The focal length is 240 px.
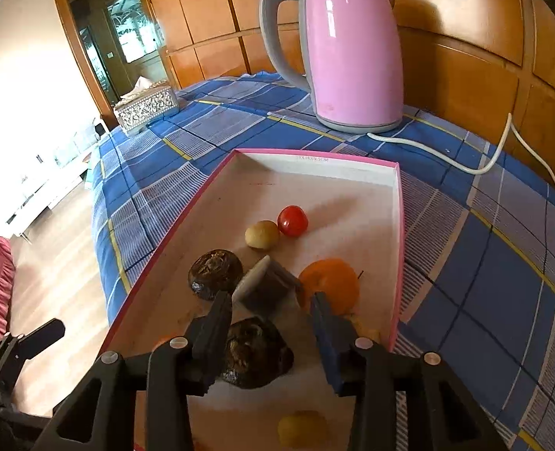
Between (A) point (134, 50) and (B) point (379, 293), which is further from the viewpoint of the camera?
(A) point (134, 50)

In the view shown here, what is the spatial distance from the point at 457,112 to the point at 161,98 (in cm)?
68.0

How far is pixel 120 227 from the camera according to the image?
0.270 meters

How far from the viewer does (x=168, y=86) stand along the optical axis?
50.5cm

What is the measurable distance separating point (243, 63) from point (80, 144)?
2.059m

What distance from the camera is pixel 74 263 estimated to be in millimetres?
1096

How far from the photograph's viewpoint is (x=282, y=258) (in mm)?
197

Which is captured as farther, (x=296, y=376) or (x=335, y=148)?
(x=335, y=148)

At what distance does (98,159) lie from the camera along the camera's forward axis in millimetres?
510

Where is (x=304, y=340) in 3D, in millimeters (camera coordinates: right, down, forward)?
(19, 79, 149)

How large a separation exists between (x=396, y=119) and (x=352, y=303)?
28.9 cm

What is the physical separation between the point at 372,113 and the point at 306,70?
4.56 inches

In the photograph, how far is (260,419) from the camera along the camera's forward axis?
0.116 metres

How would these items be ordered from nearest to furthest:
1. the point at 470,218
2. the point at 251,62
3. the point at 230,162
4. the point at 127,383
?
the point at 127,383
the point at 470,218
the point at 230,162
the point at 251,62

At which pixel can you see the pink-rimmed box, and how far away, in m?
[400,234], 0.160 m

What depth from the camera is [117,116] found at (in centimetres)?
47.4

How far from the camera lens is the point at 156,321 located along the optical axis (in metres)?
0.174

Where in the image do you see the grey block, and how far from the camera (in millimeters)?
(266,287), 142 millimeters

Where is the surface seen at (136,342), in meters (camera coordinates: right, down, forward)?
(-0.121, 0.100, 0.161)
